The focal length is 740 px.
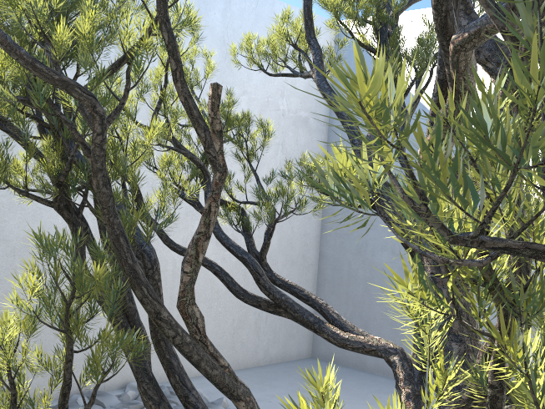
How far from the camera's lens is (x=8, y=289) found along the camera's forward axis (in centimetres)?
401

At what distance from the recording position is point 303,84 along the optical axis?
19.0 ft

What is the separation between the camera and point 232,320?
5359 mm

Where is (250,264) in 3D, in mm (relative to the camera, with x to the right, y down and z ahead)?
(-56, 153, 1885)

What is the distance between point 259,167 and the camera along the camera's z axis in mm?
5480

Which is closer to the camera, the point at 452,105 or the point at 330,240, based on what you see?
the point at 452,105

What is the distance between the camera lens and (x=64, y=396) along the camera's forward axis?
42.9 inches

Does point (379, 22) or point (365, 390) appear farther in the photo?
point (365, 390)

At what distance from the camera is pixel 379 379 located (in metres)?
5.50

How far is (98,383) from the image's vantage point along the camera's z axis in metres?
1.03

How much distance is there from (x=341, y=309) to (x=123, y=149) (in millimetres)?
4592

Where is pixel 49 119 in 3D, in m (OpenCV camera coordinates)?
(-0.41, -0.16, 1.34)

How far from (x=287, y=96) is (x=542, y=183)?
5.47 metres

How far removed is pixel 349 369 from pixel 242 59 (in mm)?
2494

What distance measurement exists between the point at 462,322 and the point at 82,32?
746 mm

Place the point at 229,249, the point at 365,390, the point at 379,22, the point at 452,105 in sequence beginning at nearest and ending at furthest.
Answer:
the point at 452,105 < the point at 229,249 < the point at 379,22 < the point at 365,390

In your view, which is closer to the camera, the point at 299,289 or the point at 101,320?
the point at 299,289

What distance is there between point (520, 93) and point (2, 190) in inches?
154

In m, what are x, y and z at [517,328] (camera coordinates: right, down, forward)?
(0.13, 0.07, 0.40)

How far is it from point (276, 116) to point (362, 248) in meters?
1.23

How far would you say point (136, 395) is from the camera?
14.4ft

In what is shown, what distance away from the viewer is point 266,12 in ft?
17.8

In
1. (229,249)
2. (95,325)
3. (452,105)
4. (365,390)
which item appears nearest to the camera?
(452,105)
